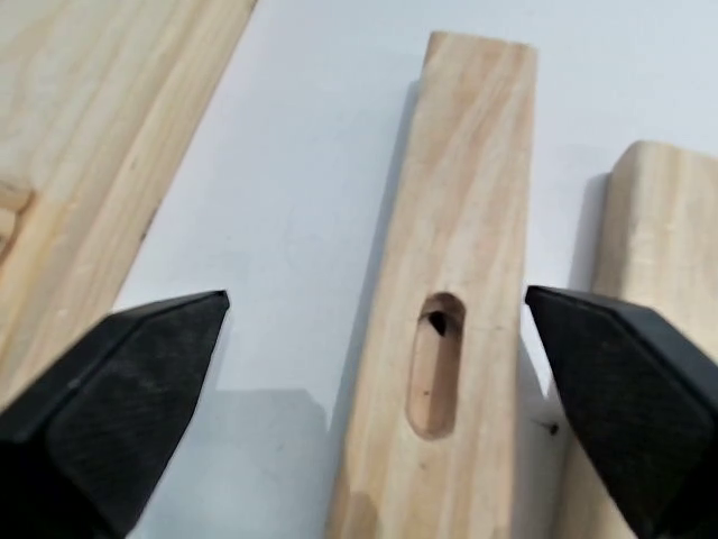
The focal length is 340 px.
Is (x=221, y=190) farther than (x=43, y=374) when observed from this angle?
Yes

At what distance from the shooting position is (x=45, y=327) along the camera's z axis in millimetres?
98

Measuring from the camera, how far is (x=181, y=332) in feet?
0.245

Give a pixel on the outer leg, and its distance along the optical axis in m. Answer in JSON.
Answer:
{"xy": [671, 247], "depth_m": 0.096}

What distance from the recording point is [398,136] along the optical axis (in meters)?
0.131

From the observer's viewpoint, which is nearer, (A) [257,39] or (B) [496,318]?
(B) [496,318]

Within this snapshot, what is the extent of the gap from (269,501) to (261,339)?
0.045 meters

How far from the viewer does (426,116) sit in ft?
0.334

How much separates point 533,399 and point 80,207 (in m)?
0.148

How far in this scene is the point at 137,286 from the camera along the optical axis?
0.387 ft

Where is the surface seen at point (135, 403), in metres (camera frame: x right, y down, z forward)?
(-0.040, 0.021, 0.060)

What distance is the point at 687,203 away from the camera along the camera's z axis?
0.328 ft

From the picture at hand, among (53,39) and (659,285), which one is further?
(53,39)

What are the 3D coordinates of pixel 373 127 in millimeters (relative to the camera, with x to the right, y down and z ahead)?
(4, -62, 133)

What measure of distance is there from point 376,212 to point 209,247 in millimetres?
61

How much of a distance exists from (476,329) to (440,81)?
0.246 feet

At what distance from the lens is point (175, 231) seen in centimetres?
12.5

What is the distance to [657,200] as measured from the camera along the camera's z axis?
0.101 metres

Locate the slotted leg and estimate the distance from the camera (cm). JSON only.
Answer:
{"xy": [459, 280], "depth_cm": 9.1}
